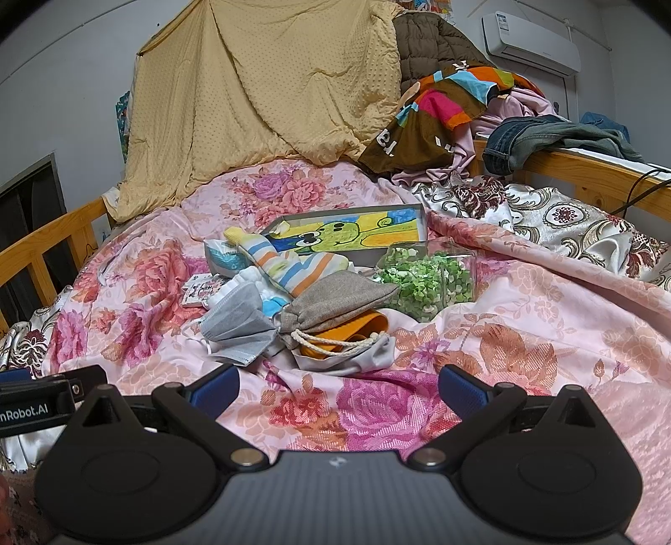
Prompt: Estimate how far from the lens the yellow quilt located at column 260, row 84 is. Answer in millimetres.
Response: 1040 millimetres

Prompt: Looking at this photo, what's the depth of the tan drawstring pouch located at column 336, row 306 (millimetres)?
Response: 331 millimetres

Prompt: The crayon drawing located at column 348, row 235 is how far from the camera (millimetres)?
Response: 666 millimetres

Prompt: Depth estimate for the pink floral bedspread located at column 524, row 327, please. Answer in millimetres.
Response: 311 millimetres

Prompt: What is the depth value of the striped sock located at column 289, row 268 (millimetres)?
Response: 395 millimetres

